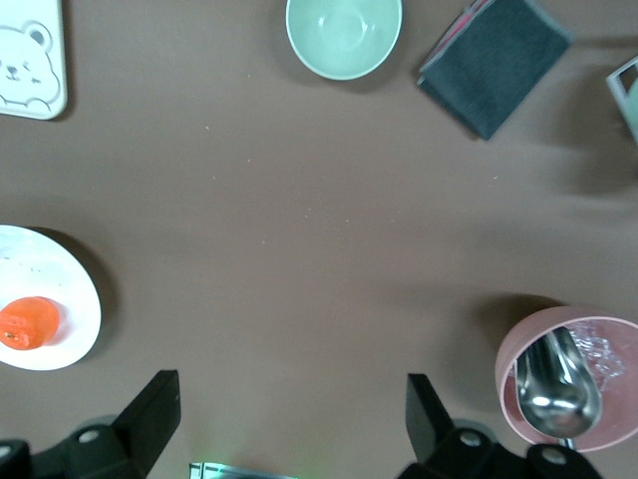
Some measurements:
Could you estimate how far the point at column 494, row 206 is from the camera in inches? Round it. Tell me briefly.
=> Roughly 20 inches.
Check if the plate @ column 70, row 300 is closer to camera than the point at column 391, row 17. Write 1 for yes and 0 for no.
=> 0
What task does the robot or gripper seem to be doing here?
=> It seems to be getting ready to pick up or tidy household items on a table, though its gripper isn't holding anything yet.
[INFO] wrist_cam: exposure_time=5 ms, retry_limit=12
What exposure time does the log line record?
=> The log line records an exposure time of 5 ms.
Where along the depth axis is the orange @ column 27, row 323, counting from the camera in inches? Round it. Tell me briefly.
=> Roughly 21 inches from the viewpoint.
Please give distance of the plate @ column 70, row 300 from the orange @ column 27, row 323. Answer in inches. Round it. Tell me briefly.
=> roughly 2 inches
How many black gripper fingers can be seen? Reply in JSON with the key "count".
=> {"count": 2}
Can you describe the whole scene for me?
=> A two-fingered black gripper looks down on a plain brownish-grey surface with items spread around its edges. There is a green bowl, a folded dark cloth, a white plate with an orange fruit-like item, and a pink container holding a metal spoon or ladle. A white item with a bear drawing sits in one corner, and other objects are partly cut off by the frame.
